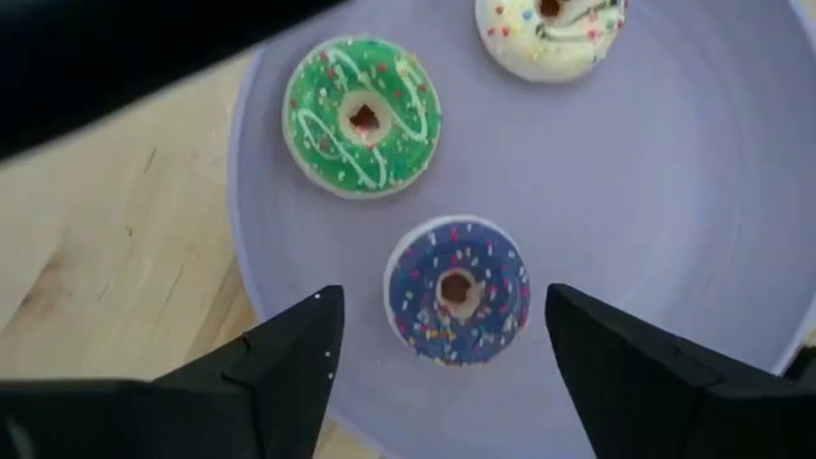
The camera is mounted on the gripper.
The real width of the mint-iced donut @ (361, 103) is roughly 49 millimeters.
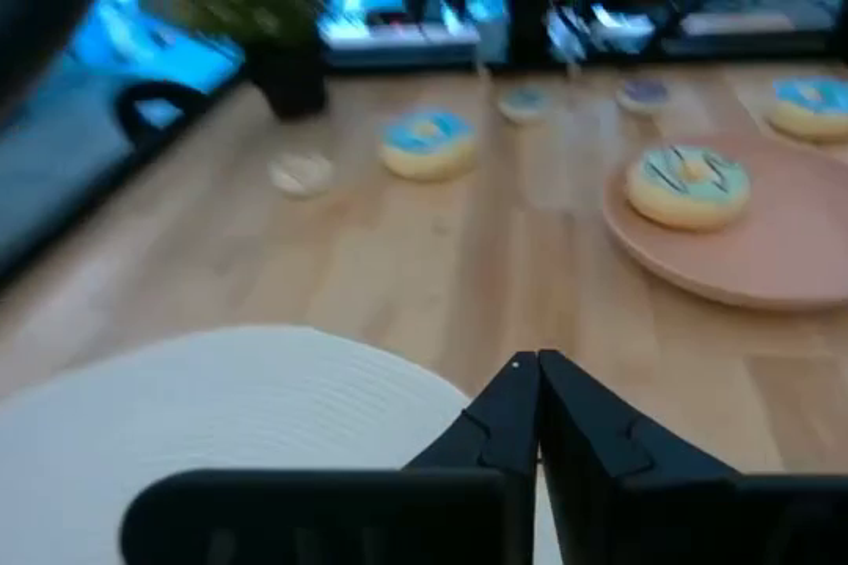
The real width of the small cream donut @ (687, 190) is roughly 81 millimeters.
